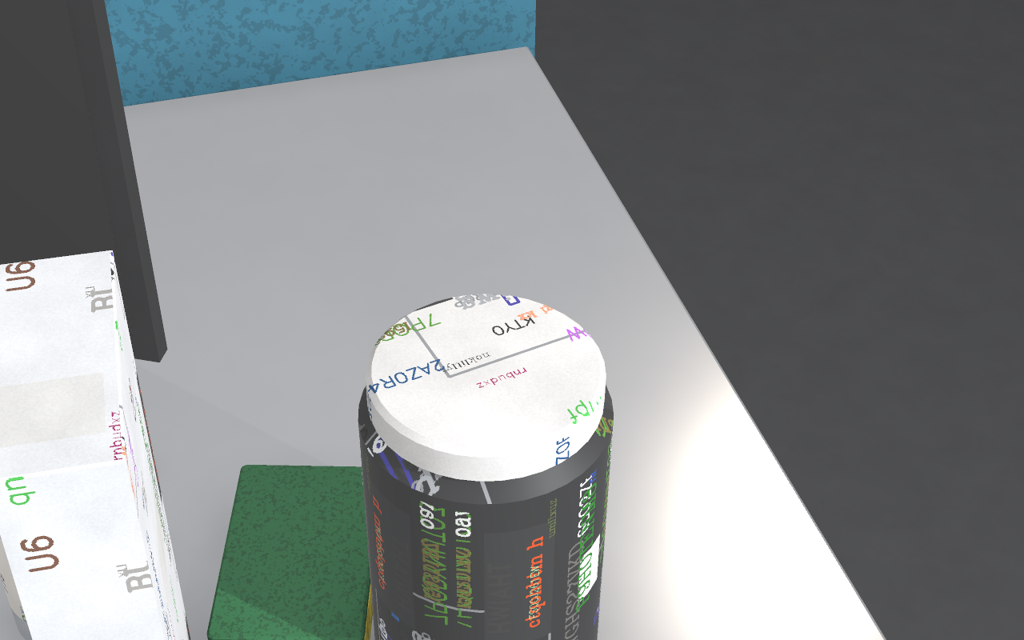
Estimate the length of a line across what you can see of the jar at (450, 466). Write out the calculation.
Real size ≈ 8.4 cm
Edges: (362, 466), (610, 466)
Size in pixels = 610 - 362 = 248 px
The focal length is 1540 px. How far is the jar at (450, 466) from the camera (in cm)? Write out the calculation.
Depth = focal length · real size / size in pixels = 1540 · 8.4 / 248 = 52.2 cm
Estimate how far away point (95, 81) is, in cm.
51.6
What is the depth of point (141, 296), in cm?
57.7
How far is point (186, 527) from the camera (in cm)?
66.4
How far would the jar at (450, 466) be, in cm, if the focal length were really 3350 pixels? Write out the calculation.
Depth = focal length · real size / size in pixels = 3350 · 8.4 / 248 = 113.5 cm
